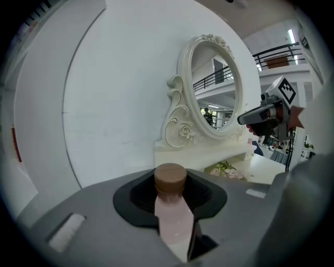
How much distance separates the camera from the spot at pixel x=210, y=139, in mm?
392 millimetres
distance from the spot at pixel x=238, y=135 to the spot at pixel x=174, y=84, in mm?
571 millimetres
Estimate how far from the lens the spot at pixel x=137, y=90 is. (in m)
0.286 metres
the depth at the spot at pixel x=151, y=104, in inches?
12.3 inches
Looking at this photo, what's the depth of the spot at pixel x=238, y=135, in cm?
46.8 centimetres
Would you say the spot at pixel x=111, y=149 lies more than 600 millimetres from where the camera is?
No
